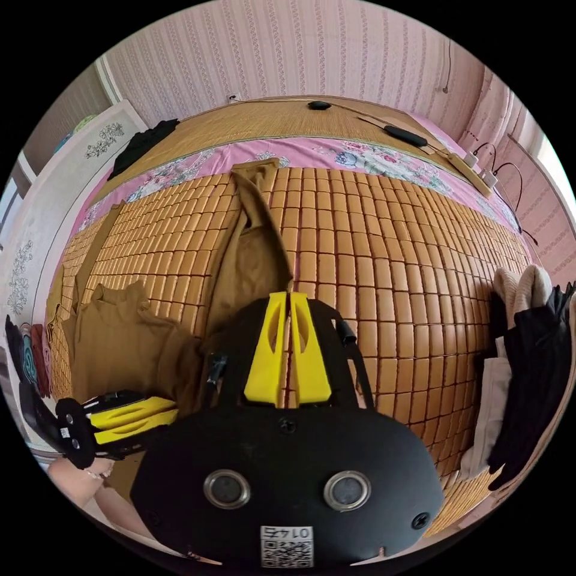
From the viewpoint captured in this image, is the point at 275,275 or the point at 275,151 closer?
the point at 275,275

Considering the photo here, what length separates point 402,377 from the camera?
139 millimetres

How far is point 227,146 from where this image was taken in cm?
31.6

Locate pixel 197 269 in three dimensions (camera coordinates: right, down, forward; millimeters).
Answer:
(-119, -31, 197)

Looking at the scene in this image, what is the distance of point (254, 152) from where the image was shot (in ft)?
0.944

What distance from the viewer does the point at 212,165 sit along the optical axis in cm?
28.8

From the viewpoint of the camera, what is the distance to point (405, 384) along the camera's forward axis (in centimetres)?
13.6

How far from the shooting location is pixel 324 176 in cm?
23.7

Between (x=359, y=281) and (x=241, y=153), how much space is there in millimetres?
370

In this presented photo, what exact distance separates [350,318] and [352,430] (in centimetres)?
13.3

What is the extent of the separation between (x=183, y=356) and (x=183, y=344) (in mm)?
14

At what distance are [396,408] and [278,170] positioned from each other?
381 mm

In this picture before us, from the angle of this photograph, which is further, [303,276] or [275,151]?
[275,151]

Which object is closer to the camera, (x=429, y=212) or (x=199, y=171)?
(x=429, y=212)

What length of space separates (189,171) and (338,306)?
43.6 centimetres

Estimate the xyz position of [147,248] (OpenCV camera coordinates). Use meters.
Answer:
(-0.242, -0.077, 0.223)

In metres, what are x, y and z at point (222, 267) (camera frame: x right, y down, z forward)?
(-0.080, -0.031, 0.190)

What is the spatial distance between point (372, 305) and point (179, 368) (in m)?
0.225

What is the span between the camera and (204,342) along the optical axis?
16.5 cm

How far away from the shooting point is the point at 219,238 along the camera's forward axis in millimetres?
210

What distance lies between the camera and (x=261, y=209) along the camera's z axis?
0.218 metres
